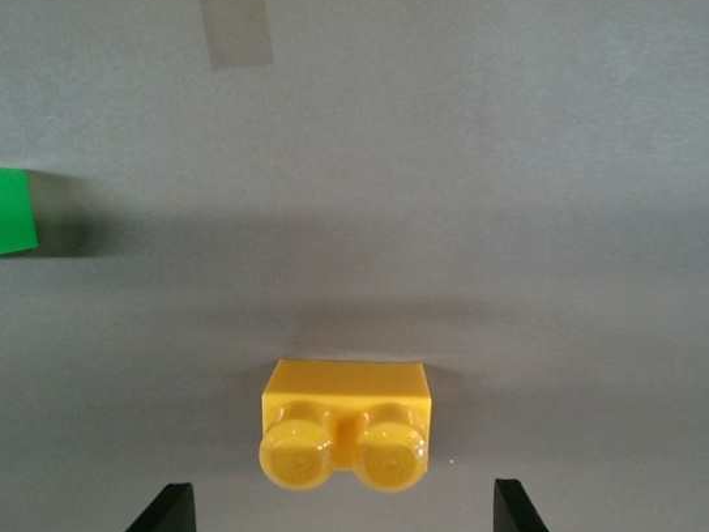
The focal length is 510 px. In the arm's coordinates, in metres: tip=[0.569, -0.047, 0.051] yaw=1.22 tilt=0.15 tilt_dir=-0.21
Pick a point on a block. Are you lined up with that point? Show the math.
Block: at (355, 417)
Where the gripper would land: (349, 456)
Offset right in the image ≈ 0.003 m
Offset up in the image ≈ 0.011 m
Image right, in the arm's axes = (cos(yaw), sin(yaw)) = (cos(1.22), sin(1.22)) = (0.344, 0.939)
Image up, in the arm's axes = (-sin(yaw), cos(yaw)) = (-0.939, 0.344)
Move = offset right × image right + offset up × image up = 0.003 × (0.344, 0.939) + 0.011 × (-0.939, 0.344) = (-0.009, 0.007) m
Goal = tip + move = (0.569, -0.047) + (-0.009, 0.007) = (0.560, -0.040) m
Distance to move = √((-0.009)² + 0.007²) = 0.011 m
Lined up (within 0.02 m)? 0.011 < 0.02, so yes
